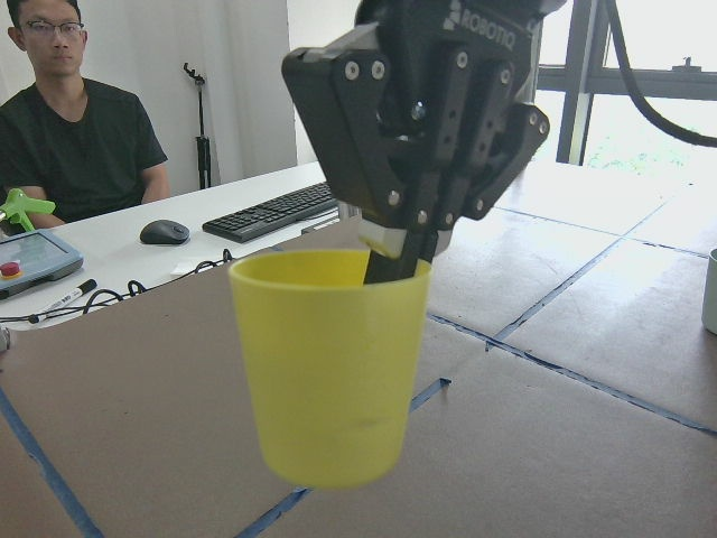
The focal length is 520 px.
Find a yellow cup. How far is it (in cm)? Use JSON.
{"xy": [332, 342], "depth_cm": 21.3}
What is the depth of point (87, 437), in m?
0.446
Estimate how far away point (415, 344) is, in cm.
23.7
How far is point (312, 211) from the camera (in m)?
1.217
